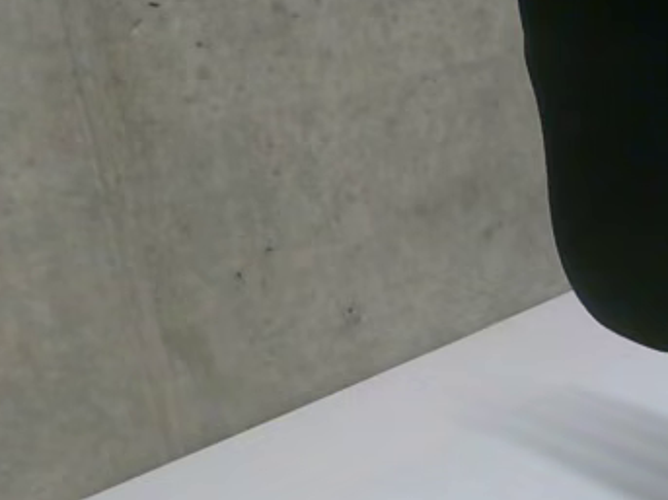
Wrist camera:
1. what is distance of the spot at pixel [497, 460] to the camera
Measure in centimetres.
63.9 centimetres
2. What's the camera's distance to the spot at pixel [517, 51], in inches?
35.7 inches
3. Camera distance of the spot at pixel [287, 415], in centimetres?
79.0 centimetres
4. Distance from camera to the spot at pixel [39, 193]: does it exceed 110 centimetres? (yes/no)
no
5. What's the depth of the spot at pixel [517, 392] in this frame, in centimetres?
75.2 centimetres
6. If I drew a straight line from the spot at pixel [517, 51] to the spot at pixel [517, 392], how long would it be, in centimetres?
39.9 centimetres
